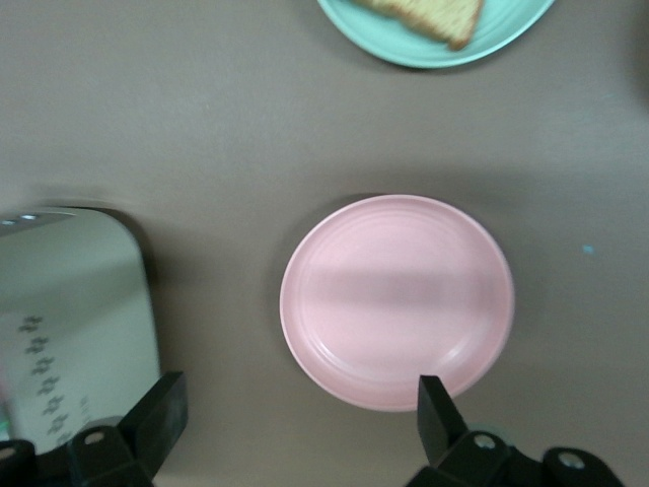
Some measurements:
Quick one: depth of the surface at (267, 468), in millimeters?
411 millimeters
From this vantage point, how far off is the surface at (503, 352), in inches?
14.5 inches
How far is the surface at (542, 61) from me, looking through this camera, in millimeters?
306 millimeters
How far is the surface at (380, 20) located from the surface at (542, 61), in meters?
0.131 meters
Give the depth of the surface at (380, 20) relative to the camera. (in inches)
11.7 inches
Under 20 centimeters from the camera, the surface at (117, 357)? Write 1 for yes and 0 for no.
0
